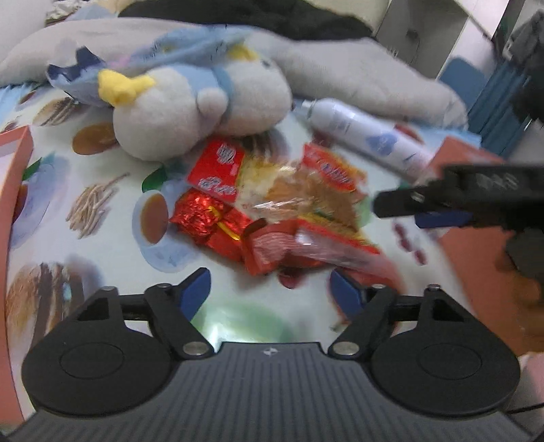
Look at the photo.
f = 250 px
I need to know which is nearer the camera, the point at x=113, y=100 or the point at x=190, y=115.
[A] the point at x=113, y=100
[B] the point at x=190, y=115
[A]
does the point at x=311, y=317 sit closer to the lens than the point at x=148, y=313 does
[A] Yes
[B] No
[B]
How far away from the viewer does the point at x=265, y=312 sit?
[A] 0.502 meters
[B] 0.183 meters
[C] 0.303 meters
[D] 0.111 meters
[B]
Is the point at x=103, y=136 further back in the scene than the point at x=164, y=368?
[A] Yes
[B] No
[A]
